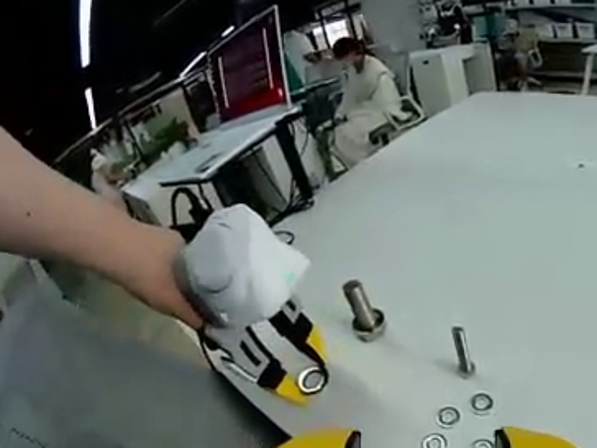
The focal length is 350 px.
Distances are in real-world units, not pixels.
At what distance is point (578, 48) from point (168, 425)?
5568 mm

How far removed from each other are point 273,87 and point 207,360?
0.568 meters

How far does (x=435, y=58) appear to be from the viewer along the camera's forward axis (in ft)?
10.568

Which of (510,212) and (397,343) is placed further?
(510,212)

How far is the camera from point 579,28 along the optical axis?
328.6 cm

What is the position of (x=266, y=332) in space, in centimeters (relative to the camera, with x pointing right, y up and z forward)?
(-4.5, -13.5, 43.1)

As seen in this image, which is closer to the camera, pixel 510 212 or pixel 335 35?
pixel 510 212

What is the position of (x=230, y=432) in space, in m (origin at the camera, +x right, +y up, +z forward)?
(-0.091, -0.218, 0.330)

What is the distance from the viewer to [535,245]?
345 mm

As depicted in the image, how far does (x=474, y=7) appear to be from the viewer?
360.0 centimetres

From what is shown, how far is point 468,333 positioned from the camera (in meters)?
0.289

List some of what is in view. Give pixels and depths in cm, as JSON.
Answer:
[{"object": "seated person", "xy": [364, 94], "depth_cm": 245.7}, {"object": "red screen", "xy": [251, 66], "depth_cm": 78.2}]

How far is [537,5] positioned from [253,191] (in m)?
5.075

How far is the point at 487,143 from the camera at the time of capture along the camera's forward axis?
658mm

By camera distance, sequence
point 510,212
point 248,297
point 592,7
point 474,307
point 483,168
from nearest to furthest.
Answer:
point 248,297 → point 474,307 → point 510,212 → point 483,168 → point 592,7

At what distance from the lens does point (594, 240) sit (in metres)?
0.303

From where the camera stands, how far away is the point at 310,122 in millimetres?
2917

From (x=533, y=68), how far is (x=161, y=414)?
16.779 feet
